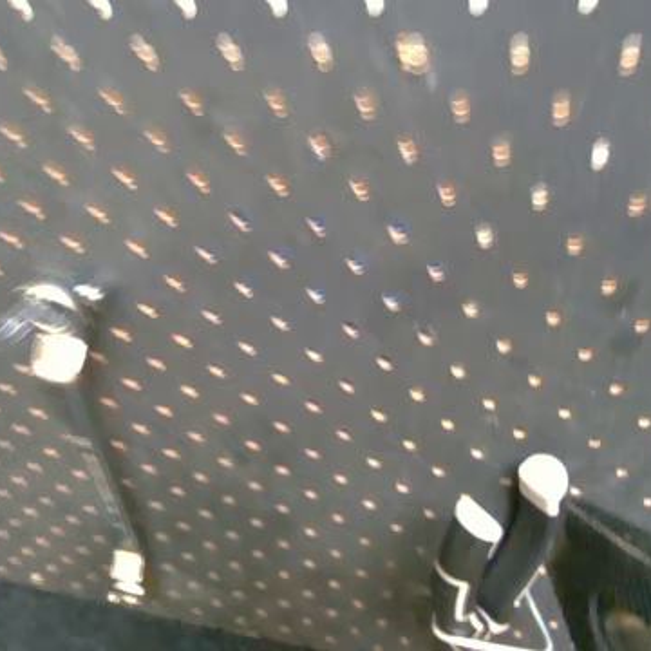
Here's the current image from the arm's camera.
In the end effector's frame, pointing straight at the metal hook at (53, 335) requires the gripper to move down.
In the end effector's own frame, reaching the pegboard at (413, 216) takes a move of 41 millimeters to the right, 25 millimeters up and 108 millimeters forward.
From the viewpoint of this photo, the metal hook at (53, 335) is 210 millimeters away.
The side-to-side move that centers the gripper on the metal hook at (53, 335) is 80 millimeters to the left.
